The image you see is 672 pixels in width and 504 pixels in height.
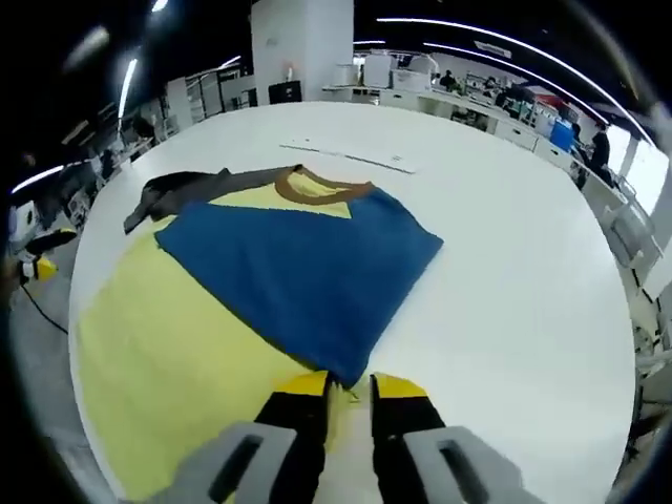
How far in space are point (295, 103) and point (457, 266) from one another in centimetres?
115.1

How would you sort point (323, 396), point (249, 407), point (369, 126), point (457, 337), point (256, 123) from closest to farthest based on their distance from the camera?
point (323, 396)
point (249, 407)
point (457, 337)
point (369, 126)
point (256, 123)

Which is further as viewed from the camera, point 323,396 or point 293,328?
point 293,328

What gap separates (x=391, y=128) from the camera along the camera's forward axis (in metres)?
0.46

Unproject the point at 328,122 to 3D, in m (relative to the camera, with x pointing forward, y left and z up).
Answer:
(0.505, 0.048, 0.402)

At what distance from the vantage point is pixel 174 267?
7.26 inches

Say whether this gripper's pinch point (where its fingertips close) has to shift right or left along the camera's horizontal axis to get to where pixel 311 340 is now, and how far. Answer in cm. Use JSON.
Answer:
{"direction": "left", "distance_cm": 3.3}

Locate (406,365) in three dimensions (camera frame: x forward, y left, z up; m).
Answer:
(0.129, -0.039, -0.061)

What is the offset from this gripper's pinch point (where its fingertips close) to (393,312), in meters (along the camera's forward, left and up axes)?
(0.022, -0.022, 0.026)

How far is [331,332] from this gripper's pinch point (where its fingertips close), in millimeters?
28

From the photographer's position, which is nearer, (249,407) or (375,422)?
(375,422)

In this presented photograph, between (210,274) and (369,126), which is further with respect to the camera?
(369,126)

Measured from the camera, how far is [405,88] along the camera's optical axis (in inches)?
61.01

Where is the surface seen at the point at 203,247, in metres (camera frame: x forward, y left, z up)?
(0.195, 0.147, 0.024)

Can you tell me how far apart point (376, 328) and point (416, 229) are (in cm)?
11.0

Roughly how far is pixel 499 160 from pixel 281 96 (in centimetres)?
259.8

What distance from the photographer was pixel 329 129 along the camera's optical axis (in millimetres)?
453

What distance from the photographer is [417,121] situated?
1.755 feet

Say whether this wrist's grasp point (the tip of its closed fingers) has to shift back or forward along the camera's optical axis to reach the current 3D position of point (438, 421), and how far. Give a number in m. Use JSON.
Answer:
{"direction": "back", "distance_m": 0.066}

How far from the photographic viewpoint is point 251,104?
94.47 inches

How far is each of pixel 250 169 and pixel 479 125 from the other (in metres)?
4.76

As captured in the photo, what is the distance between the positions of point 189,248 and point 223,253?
0.05 meters

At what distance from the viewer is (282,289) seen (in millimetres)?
162

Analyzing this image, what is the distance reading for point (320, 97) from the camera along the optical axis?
2.02 metres

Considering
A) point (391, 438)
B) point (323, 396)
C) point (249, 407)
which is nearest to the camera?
point (391, 438)

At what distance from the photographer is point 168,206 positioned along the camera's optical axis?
27.4 centimetres

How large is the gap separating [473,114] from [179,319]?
5023 mm
